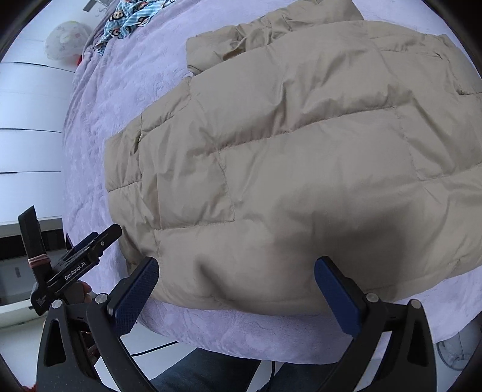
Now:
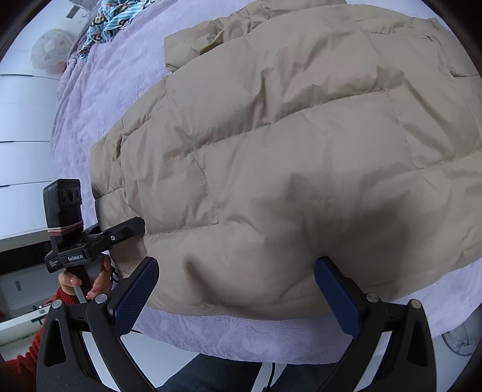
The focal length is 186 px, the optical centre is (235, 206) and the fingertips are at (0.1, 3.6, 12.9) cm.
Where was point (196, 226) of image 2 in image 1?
[212, 222]
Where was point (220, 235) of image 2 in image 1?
[234, 232]
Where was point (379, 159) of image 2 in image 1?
[385, 170]
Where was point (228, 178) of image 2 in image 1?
[246, 179]
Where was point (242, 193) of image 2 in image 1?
[258, 194]
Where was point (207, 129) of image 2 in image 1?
[230, 132]
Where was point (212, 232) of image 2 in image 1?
[227, 229]
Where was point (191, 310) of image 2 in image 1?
[199, 303]
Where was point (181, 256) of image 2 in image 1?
[194, 250]
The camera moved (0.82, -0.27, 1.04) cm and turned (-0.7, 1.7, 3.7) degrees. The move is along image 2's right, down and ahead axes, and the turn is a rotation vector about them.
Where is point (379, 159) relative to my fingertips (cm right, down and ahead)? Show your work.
Same point in image 1: (385, 170)
Lens distortion: too large to triangulate
Estimated depth ~ 8.2 cm
Right of the camera ~ 8.4 cm
Down from the camera ~ -2.8 cm
Offset = (right, down, depth) - fingertips = (8.4, -2.8, 8.2) - (0.1, 3.6, 12.9) = (8.3, -6.4, -4.7) cm
Is that point where the fingertips would close? no
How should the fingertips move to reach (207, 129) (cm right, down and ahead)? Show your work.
Same point in image 1: (230, 132)
Lens distortion: small
Corrected for the turn = (230, 132) rotated by (0.7, -1.7, -3.7) degrees = (220, 130)
Disparity in x = 220 - 207 = 13 px
Pixels from centre = 220 - 235 = -15 px
Depth = (focal length * move right - pixels from centre * move ahead) / disparity = (186 * 0.82 - (-15) * 1.04) / 13 = (152.52 - (-15.6)) / 13 = 168.12 / 13 = 12.9 cm
Right of the camera ~ -2.1 cm
Down from the camera ~ -5.8 cm
Offset = (right, down, depth) - fingertips = (-2.1, -5.8, 12.9) - (0.1, 3.6, 12.9) = (-2.2, -9.4, 0.0) cm
Is that point where the fingertips would close? no
